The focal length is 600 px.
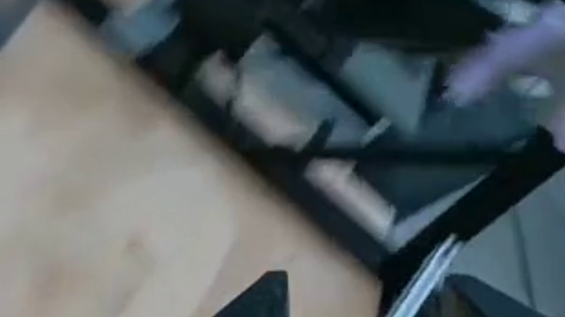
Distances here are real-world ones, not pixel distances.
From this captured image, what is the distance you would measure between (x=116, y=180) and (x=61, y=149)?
5.3 centimetres

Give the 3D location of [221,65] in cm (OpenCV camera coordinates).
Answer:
(-7.7, -11.8, 76.5)

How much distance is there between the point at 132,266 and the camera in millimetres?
478

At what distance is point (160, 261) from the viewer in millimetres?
502

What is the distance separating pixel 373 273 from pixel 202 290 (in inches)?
10.84

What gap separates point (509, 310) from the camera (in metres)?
0.085

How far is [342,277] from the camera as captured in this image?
0.668 metres

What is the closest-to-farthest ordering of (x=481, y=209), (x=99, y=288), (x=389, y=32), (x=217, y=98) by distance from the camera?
(x=389, y=32)
(x=99, y=288)
(x=481, y=209)
(x=217, y=98)

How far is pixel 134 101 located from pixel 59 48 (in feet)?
0.290

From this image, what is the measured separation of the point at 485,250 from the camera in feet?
11.481

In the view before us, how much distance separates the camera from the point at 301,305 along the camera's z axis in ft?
1.921

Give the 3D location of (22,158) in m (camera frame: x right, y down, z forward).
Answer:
(-0.205, 0.000, 0.478)

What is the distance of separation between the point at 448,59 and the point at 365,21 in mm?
38

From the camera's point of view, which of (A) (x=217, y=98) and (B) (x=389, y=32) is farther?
(A) (x=217, y=98)

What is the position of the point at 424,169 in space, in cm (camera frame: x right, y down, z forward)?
(15.7, 1.2, 65.0)

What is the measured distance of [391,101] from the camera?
3.242ft

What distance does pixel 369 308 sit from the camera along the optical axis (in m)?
0.664

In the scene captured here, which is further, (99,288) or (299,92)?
(299,92)

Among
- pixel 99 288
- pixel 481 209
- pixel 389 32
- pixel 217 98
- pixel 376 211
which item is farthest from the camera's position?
pixel 376 211

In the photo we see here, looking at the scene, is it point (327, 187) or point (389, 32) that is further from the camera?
point (327, 187)

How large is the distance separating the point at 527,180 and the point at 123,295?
0.419 meters

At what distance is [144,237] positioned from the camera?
0.508 m

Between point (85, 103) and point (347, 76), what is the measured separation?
47.2 cm
